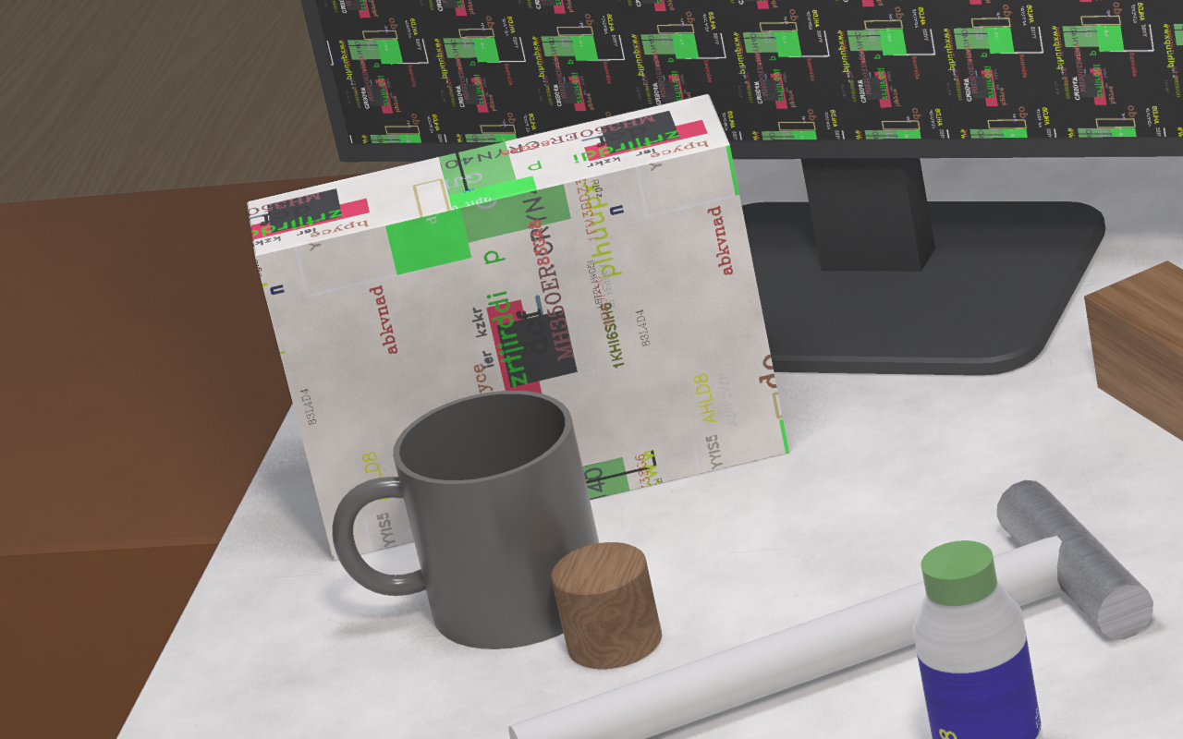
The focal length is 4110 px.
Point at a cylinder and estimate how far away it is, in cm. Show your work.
Position in the image: (606, 605)
Edge pixels: (592, 544), (620, 666)
Size in the image = sqrt((620 - 592)**2 + (666 - 544)**2) = 125 px
Real size ~ 5.8 cm
Depth = focal length * real size / size in the image = 4110 * 5.8 / 125 = 190.7 cm
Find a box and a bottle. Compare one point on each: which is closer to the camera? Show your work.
Box: at (527, 301), depth ~ 194.7 cm
Bottle: at (973, 649), depth ~ 168.8 cm
Compare the depths: 168.8 < 194.7
Answer: bottle
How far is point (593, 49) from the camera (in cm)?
211.5
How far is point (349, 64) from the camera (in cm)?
217.4
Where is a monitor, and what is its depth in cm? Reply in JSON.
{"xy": [823, 108], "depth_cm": 208.3}
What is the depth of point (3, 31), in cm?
507.5
